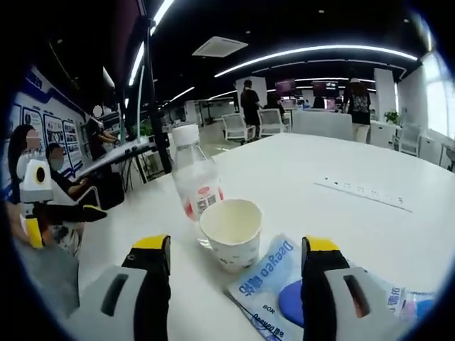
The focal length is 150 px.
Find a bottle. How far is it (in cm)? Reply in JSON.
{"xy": [195, 172], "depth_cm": 16.2}
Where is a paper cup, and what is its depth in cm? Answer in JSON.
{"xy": [229, 223], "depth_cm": 17.4}
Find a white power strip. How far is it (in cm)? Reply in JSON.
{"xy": [360, 191], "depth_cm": 26.3}
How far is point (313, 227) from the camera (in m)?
0.214
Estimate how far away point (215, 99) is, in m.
4.906
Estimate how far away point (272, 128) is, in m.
2.774
